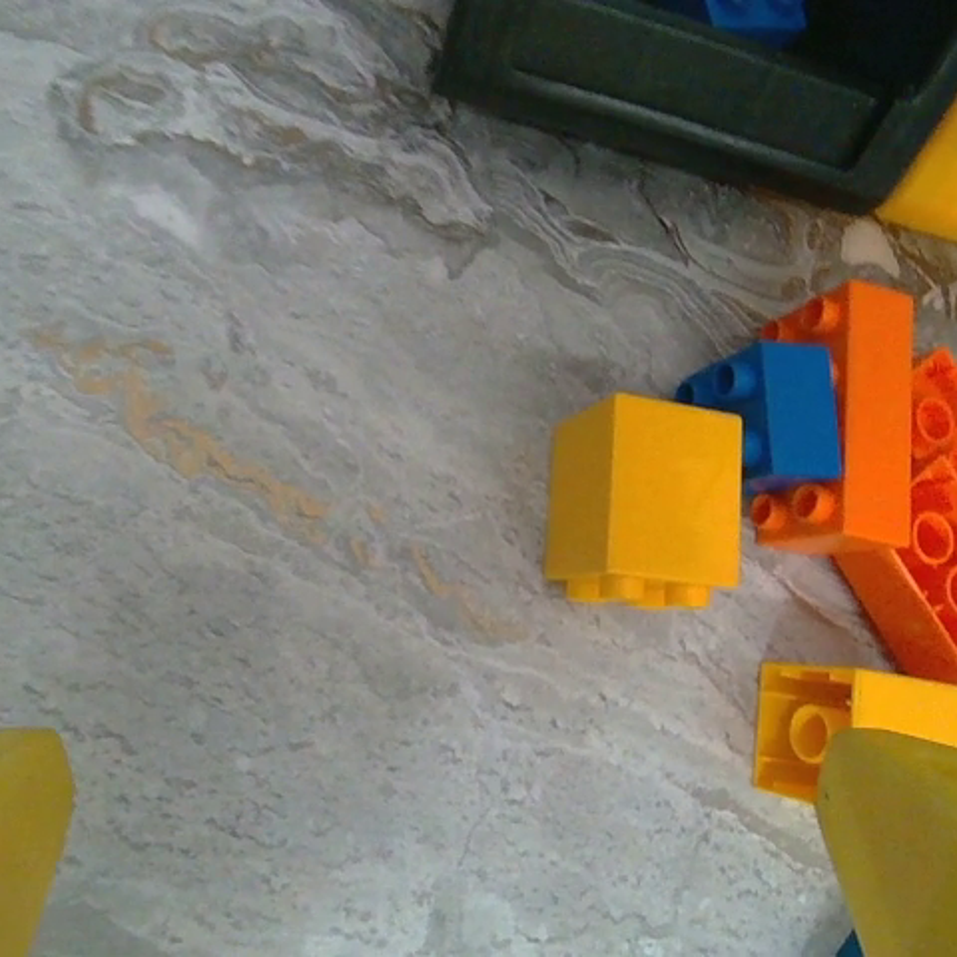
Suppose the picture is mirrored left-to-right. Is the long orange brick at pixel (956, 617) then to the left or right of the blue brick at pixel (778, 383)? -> left
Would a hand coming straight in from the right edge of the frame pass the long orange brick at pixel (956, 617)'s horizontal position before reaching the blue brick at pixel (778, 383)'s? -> yes
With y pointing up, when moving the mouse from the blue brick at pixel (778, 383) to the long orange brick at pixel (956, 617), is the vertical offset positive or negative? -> negative
